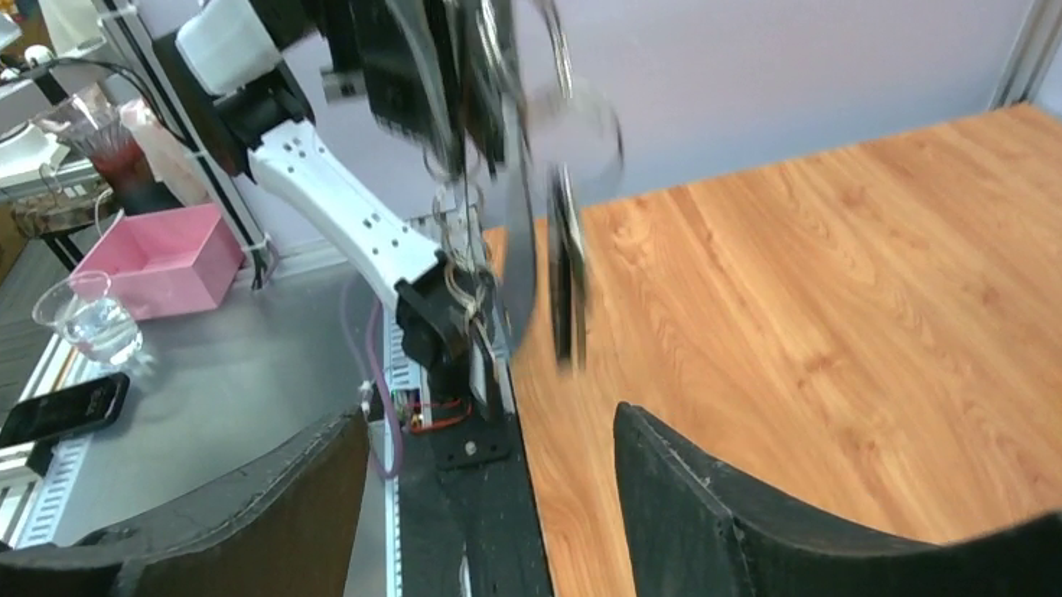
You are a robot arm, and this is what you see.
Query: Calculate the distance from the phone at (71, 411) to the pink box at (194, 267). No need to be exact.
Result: 21 cm or so.
